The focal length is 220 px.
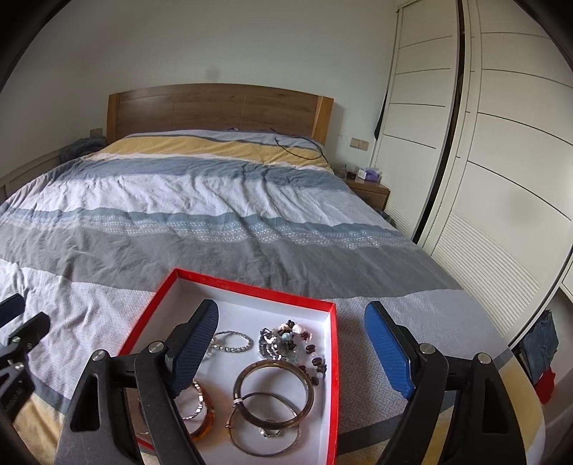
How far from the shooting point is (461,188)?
2.960 ft

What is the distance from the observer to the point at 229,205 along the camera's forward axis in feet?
1.766

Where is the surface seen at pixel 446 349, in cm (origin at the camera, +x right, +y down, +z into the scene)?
(22.4, 15.3, 23.4)

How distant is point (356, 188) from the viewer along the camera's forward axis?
149.2cm

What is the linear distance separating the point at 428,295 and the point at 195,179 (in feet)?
2.463

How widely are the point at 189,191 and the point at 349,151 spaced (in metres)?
1.521

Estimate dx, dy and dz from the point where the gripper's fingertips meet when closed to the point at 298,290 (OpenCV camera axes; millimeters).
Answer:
(9, 30, 177)

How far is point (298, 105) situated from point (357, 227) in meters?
1.320

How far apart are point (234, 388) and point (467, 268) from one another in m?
1.170

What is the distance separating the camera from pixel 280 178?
2.877 feet

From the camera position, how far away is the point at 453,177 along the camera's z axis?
95.5 centimetres

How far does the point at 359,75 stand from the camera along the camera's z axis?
136.3cm

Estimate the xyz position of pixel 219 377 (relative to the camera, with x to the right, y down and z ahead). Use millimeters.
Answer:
(-72, 134, 185)

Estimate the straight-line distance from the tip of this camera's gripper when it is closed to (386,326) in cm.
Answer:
5.8

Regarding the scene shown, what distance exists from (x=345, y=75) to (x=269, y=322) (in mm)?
1879

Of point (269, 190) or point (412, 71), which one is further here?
point (412, 71)

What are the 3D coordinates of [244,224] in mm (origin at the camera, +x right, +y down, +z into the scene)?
(-99, -42, 462)

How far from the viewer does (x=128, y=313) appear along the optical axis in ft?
0.704

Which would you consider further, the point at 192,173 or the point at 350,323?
the point at 192,173

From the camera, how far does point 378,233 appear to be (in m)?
0.530

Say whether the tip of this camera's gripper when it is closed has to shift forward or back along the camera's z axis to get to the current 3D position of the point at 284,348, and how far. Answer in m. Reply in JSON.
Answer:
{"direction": "forward", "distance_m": 0.090}

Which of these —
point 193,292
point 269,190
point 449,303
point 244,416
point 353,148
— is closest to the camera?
point 244,416

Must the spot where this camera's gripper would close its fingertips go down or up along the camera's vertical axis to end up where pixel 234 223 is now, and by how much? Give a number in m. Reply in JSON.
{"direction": "up", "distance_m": 0.078}

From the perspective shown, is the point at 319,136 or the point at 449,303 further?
the point at 319,136

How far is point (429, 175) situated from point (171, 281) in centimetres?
141.8

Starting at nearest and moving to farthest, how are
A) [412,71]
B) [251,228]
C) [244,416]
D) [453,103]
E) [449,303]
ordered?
1. [244,416]
2. [449,303]
3. [251,228]
4. [453,103]
5. [412,71]

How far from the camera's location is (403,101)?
1283mm
